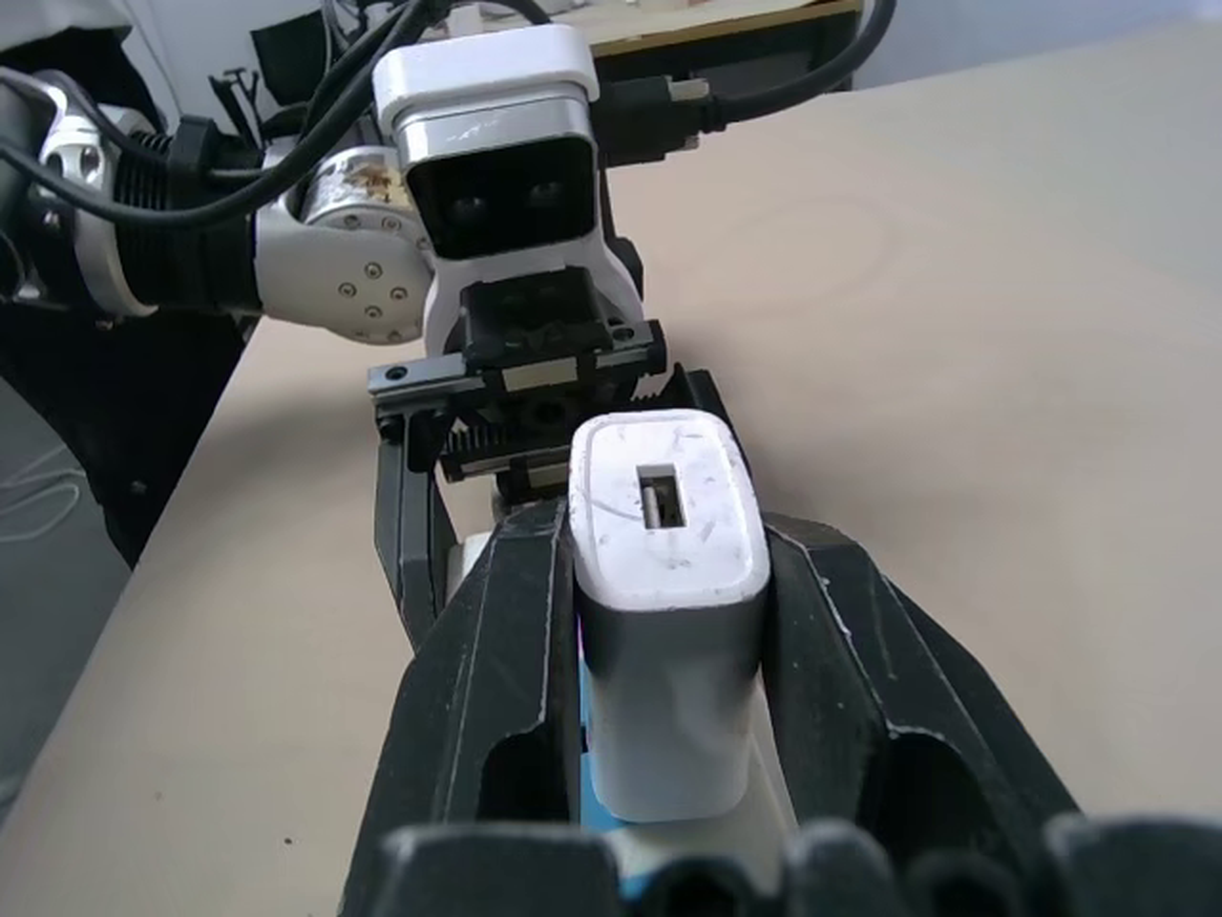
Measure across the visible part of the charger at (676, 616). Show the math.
Real size ≈ 5.8 cm
Edges: (658, 410), (694, 819)
Size in the image = √((694 - 658)² + (819 - 410)²) = 411 px
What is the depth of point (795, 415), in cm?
26.7
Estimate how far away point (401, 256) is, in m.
0.248
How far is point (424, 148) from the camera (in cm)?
15.0
